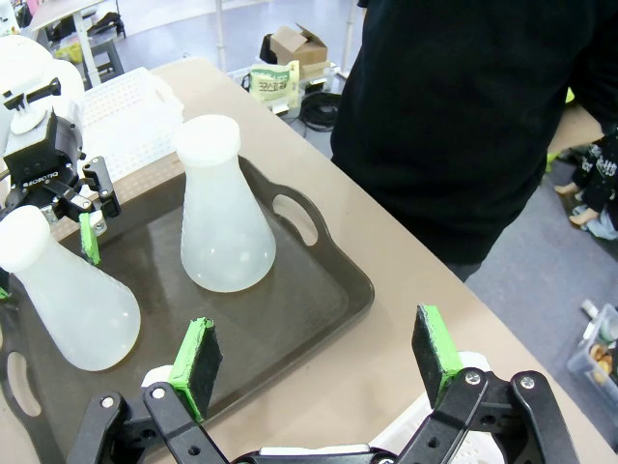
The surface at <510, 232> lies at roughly 146.6 centimeters from the camera.
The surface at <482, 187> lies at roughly 41.6 centimeters from the camera.
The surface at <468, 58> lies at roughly 31.6 centimeters from the camera.
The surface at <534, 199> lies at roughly 161.7 centimeters from the camera.
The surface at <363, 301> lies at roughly 35.1 centimeters from the camera.
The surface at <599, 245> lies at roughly 145.5 centimeters from the camera.
